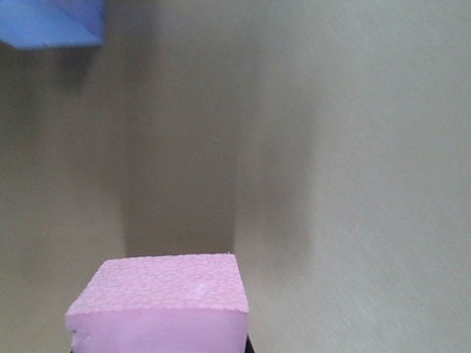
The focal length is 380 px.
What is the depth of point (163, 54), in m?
0.213
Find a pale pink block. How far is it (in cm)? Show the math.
Location: (157, 323)
Opposite edges: (72, 346), (244, 346)
Apparent size = 244 − 72 = 172 px
Real size ≈ 5.8 cm
Distance from the camera = focal length × real size ÷ apparent size = 380 × 5.8 ÷ 172 = 12.8 cm
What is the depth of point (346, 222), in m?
0.197
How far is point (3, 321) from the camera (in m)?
0.250
